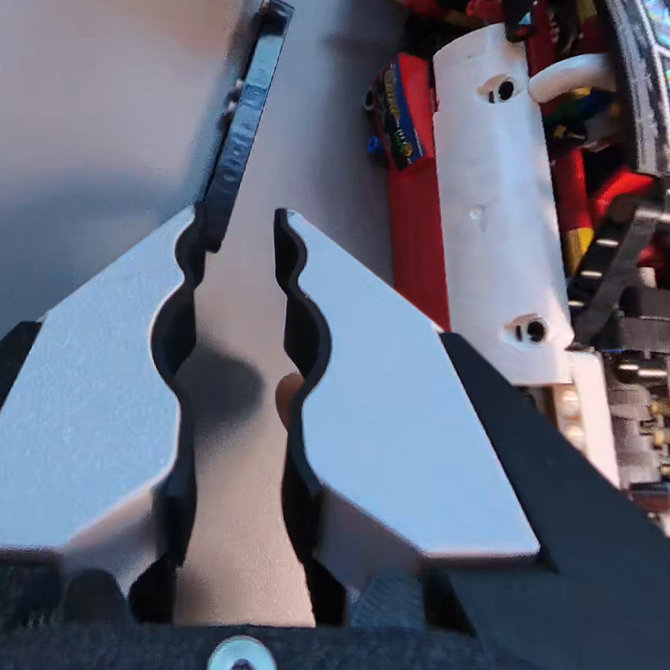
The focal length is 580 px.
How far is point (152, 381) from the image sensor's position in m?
0.08

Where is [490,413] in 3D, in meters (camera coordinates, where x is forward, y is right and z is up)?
(0.086, 0.020, -0.010)

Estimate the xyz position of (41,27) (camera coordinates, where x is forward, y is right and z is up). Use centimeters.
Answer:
(14.1, -8.1, 8.5)

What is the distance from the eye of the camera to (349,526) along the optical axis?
0.240ft

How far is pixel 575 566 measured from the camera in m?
0.07

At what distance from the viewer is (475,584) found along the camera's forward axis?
0.07 meters

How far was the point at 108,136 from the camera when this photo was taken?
0.15 meters

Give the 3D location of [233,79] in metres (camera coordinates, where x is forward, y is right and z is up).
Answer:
(0.168, -0.032, 0.079)

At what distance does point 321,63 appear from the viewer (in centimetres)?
18.4

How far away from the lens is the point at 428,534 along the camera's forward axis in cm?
7.0

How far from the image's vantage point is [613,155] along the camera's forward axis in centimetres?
19.6

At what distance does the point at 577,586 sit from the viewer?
6.8 cm

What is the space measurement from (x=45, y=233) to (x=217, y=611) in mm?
102
